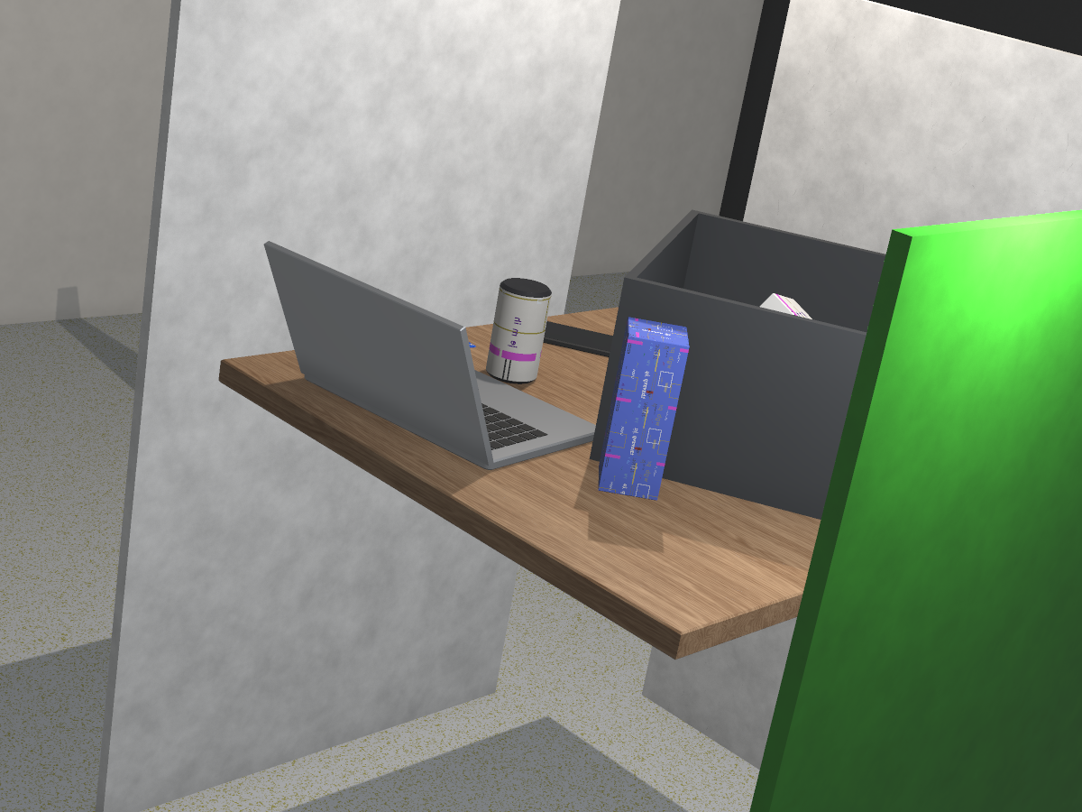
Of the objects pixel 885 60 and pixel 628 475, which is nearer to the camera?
pixel 628 475

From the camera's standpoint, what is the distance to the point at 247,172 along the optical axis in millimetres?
2216

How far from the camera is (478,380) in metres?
2.161

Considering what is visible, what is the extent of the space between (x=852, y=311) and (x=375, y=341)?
2.240 feet

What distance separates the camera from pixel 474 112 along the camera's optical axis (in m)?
2.453

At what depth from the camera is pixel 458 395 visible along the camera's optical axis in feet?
6.153

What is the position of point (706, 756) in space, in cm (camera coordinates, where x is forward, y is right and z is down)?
(289.8, 27.5, 58.1)

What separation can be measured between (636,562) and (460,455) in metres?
0.279

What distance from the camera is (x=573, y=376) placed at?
2272 mm

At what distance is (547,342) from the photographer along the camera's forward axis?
7.810 feet

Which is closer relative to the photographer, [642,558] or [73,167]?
[642,558]

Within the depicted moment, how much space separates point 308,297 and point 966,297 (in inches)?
31.23

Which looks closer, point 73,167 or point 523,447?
point 523,447

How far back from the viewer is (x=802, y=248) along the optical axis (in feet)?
7.432

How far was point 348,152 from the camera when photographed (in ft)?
7.611

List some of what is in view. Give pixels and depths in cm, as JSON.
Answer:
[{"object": "laptop", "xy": [411, 368], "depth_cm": 191.0}]

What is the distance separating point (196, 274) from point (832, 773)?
1.052 metres

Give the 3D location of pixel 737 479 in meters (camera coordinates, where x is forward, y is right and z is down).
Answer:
(1.967, 0.221, 0.083)
